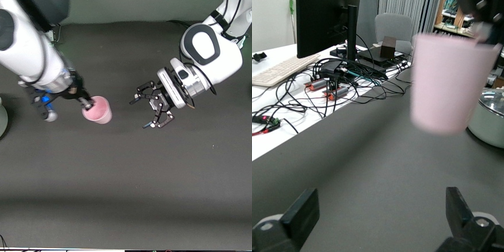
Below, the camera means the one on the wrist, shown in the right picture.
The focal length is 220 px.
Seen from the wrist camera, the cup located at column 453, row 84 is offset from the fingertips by 9 centimetres to the right.
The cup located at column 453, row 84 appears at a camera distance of 30 centimetres.
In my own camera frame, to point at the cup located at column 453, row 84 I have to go up.
